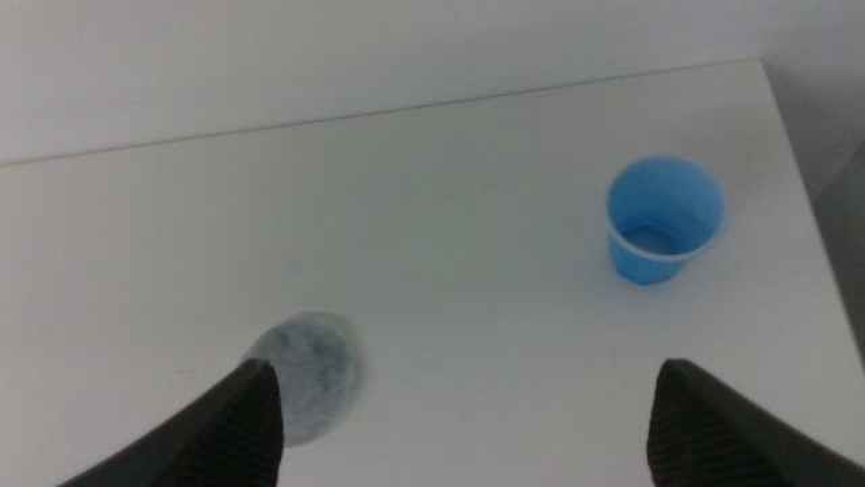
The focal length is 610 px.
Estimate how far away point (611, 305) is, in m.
0.423
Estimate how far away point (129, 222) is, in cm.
52.7
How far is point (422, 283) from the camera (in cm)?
45.4
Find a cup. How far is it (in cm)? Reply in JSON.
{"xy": [665, 196], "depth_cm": 39.9}
